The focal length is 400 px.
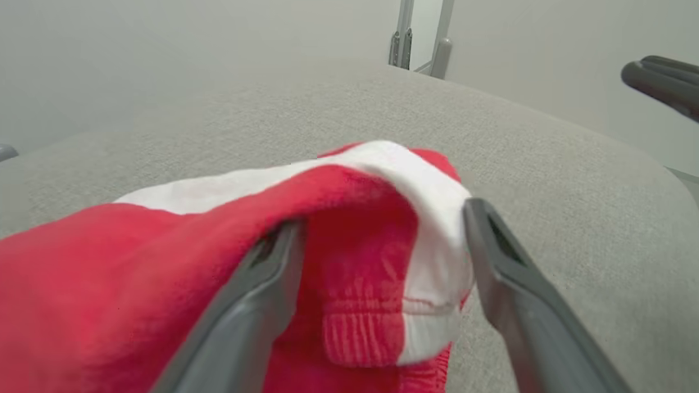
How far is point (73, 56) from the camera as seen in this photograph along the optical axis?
57.0cm

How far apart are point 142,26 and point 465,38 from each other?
0.733 meters

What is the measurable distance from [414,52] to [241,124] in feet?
3.217

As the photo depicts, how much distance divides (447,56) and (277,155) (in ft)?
2.837

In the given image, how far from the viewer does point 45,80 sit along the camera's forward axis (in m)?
0.559

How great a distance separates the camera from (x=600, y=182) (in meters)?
0.338

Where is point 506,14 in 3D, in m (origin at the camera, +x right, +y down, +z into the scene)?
(0.376, -0.441, 0.916)

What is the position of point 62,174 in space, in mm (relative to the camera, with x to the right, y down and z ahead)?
(-193, -15, 289)

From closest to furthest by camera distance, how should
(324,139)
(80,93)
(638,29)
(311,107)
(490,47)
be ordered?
(324,139)
(311,107)
(80,93)
(638,29)
(490,47)

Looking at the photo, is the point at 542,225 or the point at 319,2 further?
the point at 319,2

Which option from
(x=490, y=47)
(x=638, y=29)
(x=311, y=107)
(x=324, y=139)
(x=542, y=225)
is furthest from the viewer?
(x=490, y=47)

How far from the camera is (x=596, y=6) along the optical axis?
799mm

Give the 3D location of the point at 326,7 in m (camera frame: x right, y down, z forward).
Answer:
(-0.051, -0.430, 0.908)

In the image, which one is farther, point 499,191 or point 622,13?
point 622,13

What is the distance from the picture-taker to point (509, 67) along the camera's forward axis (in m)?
0.969

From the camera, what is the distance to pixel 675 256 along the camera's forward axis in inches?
10.55

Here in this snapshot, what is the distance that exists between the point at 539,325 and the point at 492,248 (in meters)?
0.022

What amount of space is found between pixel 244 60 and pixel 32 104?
35.4 centimetres

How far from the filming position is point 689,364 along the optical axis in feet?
0.661

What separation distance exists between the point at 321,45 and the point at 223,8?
0.285m

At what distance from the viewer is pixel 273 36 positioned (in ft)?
2.712

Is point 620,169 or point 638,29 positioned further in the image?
point 638,29

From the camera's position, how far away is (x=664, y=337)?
0.703ft
